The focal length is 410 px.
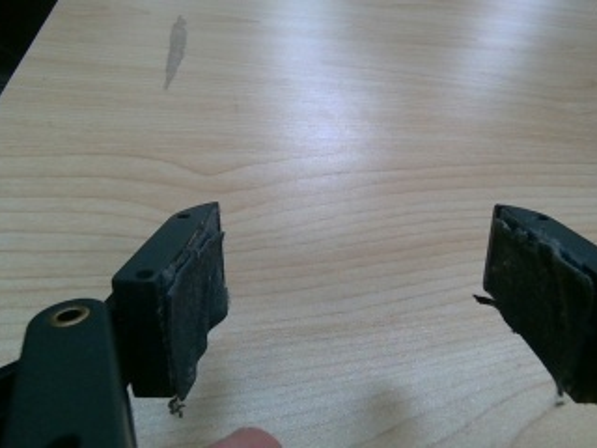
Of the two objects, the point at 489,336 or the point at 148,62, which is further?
the point at 148,62

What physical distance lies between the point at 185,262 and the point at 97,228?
87mm

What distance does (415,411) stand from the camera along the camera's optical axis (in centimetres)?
11.6

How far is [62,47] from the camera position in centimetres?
22.3

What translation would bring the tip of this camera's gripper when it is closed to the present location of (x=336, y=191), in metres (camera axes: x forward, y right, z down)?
(0.064, 0.002, -0.016)

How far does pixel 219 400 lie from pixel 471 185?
14.7 cm

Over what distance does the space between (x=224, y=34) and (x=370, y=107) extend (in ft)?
0.359

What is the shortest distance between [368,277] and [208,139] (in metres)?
0.098

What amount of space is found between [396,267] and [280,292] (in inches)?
1.78

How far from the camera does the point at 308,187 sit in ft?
0.571

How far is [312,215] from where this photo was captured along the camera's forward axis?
164 millimetres

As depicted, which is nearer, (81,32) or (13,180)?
(13,180)

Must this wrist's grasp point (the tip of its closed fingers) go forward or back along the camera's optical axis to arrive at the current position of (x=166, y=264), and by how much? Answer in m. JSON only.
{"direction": "back", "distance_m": 0.042}

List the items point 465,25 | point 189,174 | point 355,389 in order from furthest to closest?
point 465,25
point 189,174
point 355,389

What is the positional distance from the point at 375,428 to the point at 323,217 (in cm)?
8.0

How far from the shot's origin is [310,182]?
0.177 meters

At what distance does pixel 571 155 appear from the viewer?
0.726 ft

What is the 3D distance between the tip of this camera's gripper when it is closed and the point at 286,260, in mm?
42

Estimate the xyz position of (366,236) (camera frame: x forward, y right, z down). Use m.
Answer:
(0.160, 0.027, 0.005)

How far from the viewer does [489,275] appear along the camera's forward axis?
0.097 meters

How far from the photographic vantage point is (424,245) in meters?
0.161

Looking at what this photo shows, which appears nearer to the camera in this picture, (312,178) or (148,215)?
(148,215)

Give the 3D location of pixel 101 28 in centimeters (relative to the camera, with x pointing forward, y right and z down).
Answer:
(24.2, -11.6, -11.5)

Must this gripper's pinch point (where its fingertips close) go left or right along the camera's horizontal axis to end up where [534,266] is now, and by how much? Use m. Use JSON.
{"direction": "right", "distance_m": 0.034}

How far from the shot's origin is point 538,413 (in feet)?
0.392

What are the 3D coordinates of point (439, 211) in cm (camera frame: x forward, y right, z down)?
(17.5, 6.2, -0.5)

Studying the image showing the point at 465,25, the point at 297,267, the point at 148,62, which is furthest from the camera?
the point at 465,25
